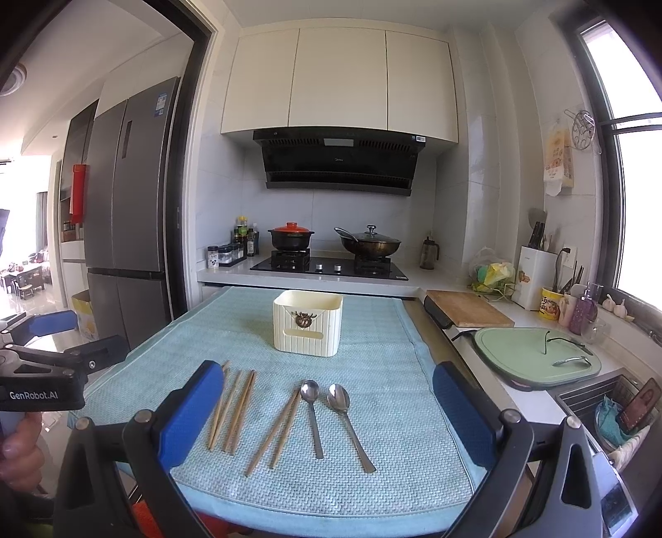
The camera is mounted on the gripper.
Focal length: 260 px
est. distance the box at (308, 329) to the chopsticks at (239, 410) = 25.3 cm
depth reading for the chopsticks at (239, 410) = 38.9 cm
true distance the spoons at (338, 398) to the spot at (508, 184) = 113.5 cm
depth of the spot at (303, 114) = 104.7 cm
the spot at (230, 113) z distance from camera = 106.0 cm
